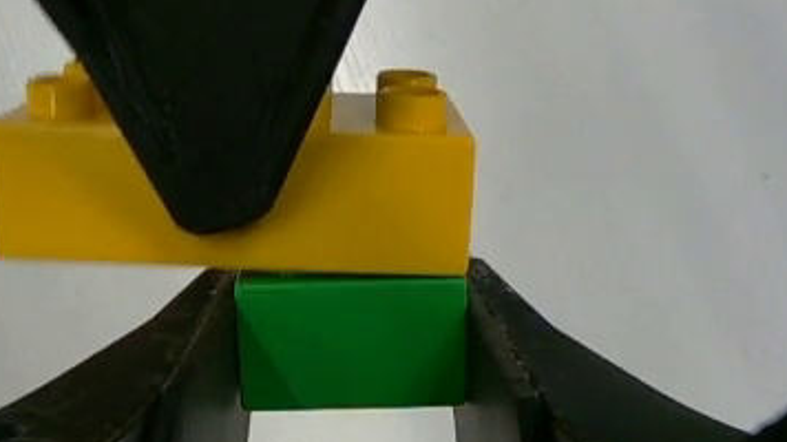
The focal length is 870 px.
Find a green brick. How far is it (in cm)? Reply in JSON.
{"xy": [326, 341], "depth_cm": 11.9}
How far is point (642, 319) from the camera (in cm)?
37.0
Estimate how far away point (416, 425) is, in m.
0.336
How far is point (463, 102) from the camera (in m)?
0.373
